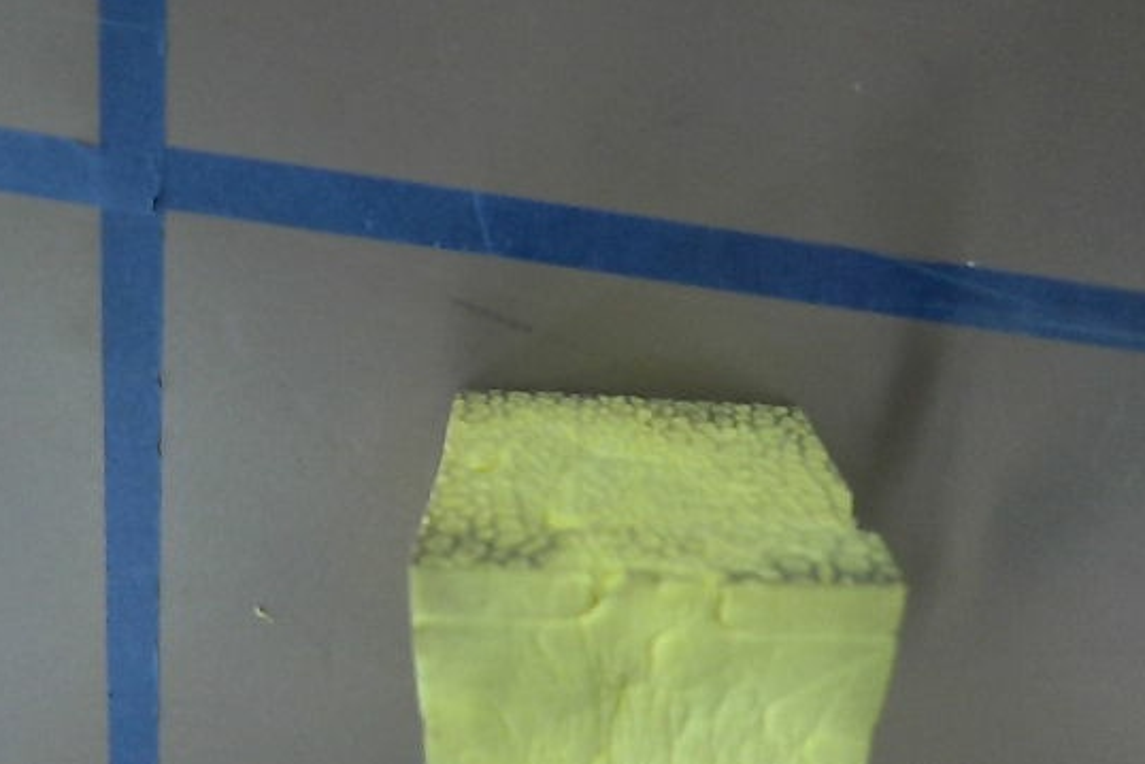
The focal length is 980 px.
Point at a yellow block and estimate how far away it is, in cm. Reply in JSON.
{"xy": [658, 675], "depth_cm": 11.9}
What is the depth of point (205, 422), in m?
0.172
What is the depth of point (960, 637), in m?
0.187
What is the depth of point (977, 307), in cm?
16.3
